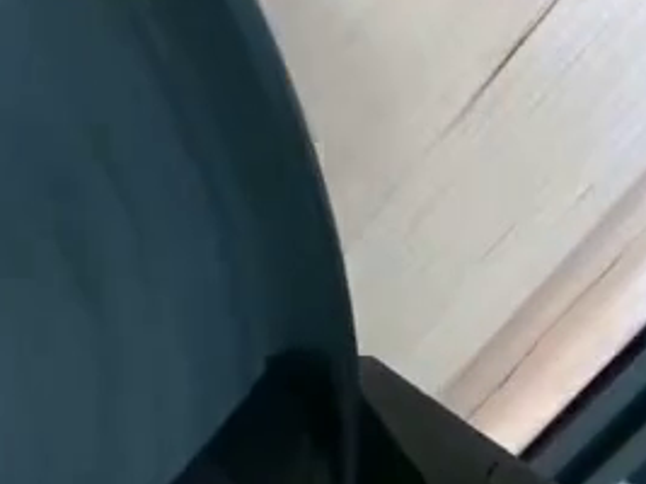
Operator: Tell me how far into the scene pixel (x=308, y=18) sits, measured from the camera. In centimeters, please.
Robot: 13.3 cm, roughly.
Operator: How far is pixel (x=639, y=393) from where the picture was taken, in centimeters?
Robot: It's 16.5 cm away.
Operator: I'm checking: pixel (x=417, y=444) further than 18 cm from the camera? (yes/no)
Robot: No.
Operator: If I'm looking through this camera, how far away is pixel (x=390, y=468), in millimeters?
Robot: 78 mm, roughly.
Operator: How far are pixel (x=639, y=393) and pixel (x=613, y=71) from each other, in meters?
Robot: Around 0.067 m.
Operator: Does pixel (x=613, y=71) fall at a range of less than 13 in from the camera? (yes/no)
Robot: Yes.
